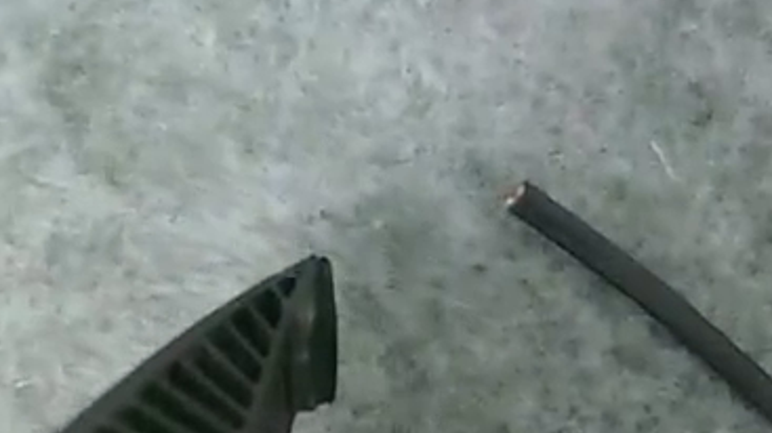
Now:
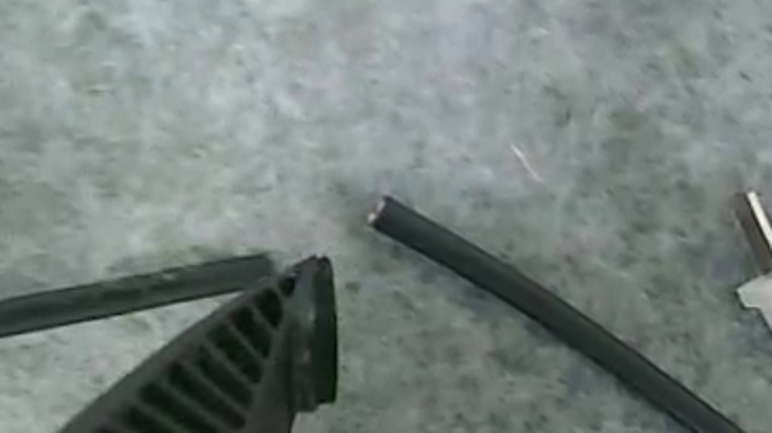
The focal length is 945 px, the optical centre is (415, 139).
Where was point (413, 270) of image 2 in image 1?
[542, 257]
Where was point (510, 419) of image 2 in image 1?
[621, 417]
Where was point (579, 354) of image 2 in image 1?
[698, 359]
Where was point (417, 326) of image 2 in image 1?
[540, 315]
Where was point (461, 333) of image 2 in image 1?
[583, 326]
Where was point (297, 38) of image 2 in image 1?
[445, 10]
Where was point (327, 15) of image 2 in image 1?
out of view
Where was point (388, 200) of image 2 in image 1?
[527, 185]
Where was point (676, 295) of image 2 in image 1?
out of view
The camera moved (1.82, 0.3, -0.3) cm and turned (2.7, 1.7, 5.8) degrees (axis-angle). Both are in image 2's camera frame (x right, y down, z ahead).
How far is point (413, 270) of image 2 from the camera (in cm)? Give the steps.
Match in image 1: (542, 257)
Lens distortion: small
Corrected for the turn = (542, 257) rotated by (-2.7, -1.7, -5.8) degrees = (528, 290)
Disparity in x = 528 − 413 = 115 px
Pixels from centre = 528 − 415 = 113 px
Depth = (focal length × move right − pixels from centre × move ahead) ÷ disparity = (945 × 1.82 − 113 × (-0.3)) ÷ 115 = (1719.9 − (-33.9)) ÷ 115 = 1753.8 ÷ 115 = 15.3 cm
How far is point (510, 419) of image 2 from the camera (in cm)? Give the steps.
Match in image 1: (621, 417)
Lens distortion: small
Corrected for the turn = (621, 417) rotated by (-2.7, -1.7, -5.8) degrees = (624, 443)
Disparity in x = 624 − 510 = 114 px
Pixels from centre = 624 − 415 = 209 px
Depth = (focal length × move right − pixels from centre × move ahead) ÷ disparity = (945 × 1.82 − 209 × (-0.3)) ÷ 114 = (1719.9 − (-62.7)) ÷ 114 = 1782.6 ÷ 114 = 15.6 cm
